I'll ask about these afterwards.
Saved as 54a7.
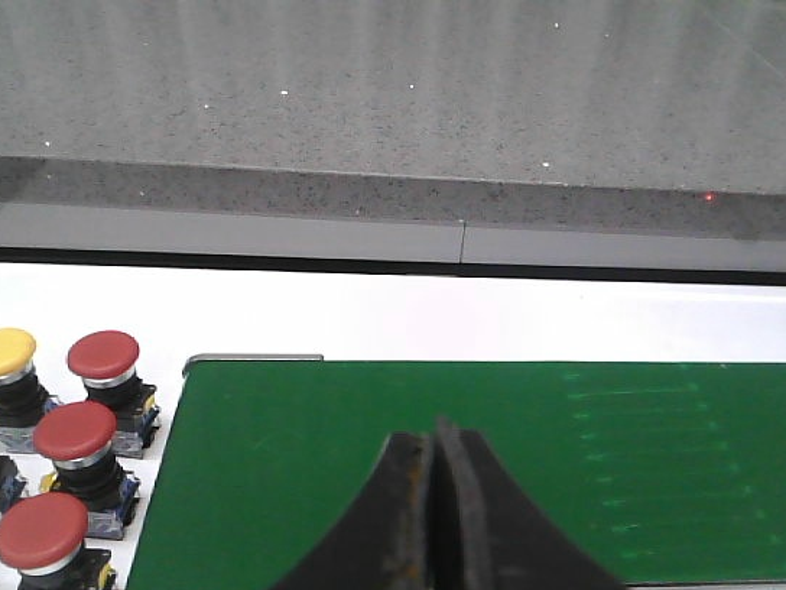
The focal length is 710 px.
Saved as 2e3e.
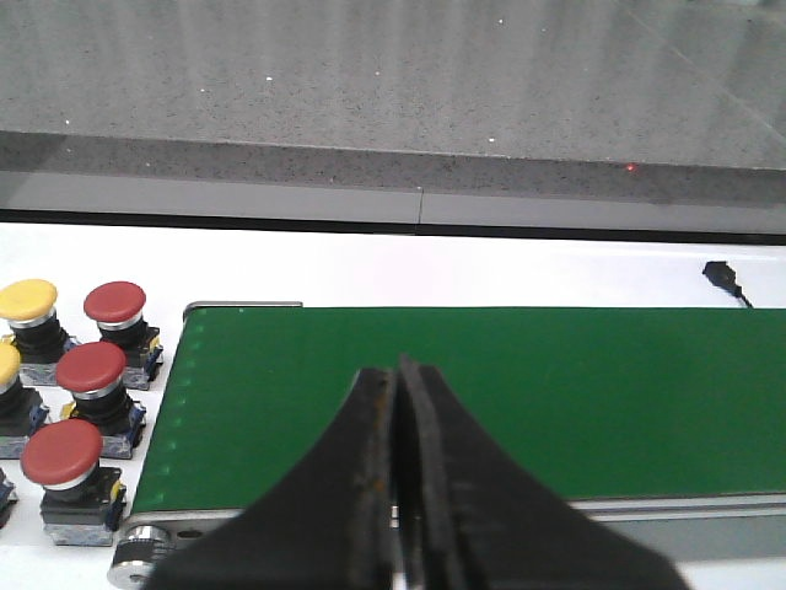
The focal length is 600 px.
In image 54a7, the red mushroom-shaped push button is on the left.
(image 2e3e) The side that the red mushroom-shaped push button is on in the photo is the left.
